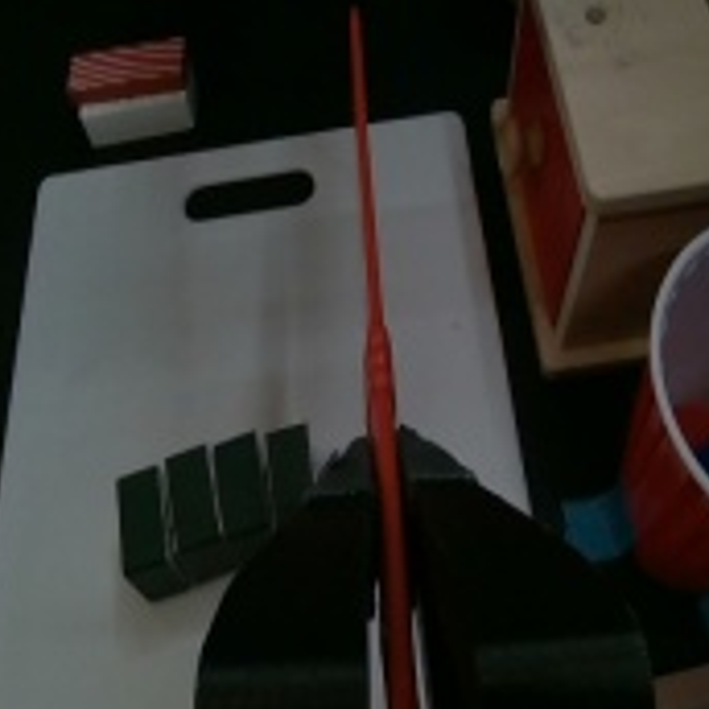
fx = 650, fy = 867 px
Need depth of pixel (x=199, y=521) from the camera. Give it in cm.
approx. 28.0 cm
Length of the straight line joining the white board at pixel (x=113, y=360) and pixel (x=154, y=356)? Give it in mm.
approx. 24 mm
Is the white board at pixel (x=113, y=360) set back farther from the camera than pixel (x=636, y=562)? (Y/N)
Y
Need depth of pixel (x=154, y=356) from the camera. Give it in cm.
approx. 36.4 cm
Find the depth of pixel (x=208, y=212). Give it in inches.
approx. 15.9 in
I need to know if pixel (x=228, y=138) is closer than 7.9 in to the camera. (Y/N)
N
